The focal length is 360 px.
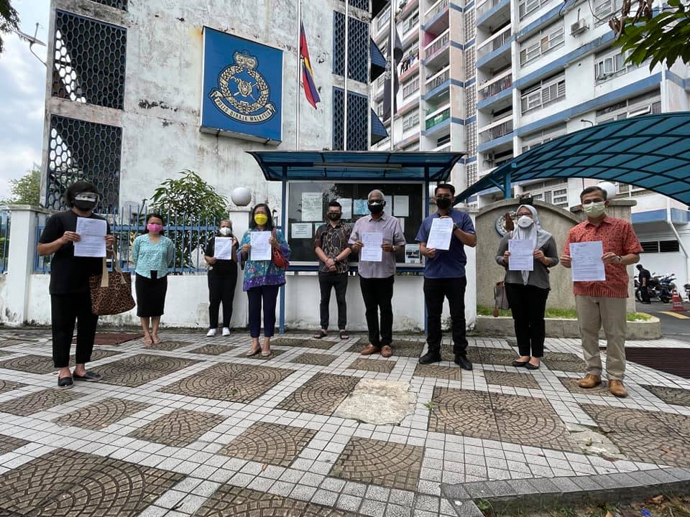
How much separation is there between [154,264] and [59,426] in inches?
118

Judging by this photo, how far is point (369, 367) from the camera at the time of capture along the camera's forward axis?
4.06m

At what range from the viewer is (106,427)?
2.51 meters

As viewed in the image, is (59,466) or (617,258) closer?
(59,466)

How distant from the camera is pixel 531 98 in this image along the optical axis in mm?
24203

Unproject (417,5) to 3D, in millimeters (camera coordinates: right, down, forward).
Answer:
(7108, -24932, 35406)

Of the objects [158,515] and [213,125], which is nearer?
[158,515]

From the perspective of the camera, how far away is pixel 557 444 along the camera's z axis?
2.34 meters

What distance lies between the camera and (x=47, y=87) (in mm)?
10547

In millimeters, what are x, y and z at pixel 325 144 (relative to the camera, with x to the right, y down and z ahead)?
(-787, -4707, 14867)

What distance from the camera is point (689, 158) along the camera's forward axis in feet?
21.9

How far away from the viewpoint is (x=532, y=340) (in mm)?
4184

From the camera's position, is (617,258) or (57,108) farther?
(57,108)

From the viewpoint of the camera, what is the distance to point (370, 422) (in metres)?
2.64

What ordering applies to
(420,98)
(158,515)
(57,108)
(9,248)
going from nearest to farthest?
(158,515) → (9,248) → (57,108) → (420,98)

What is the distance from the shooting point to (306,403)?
299 centimetres

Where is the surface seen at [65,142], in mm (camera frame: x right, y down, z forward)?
(-8264, -3435, 10648)

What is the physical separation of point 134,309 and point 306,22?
43.6 ft

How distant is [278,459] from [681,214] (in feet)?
73.3

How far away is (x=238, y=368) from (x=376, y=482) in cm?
247

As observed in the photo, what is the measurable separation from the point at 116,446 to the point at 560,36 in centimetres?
2878

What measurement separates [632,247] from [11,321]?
9.27 m

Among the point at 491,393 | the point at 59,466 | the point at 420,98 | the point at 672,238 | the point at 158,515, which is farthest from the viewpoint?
the point at 420,98
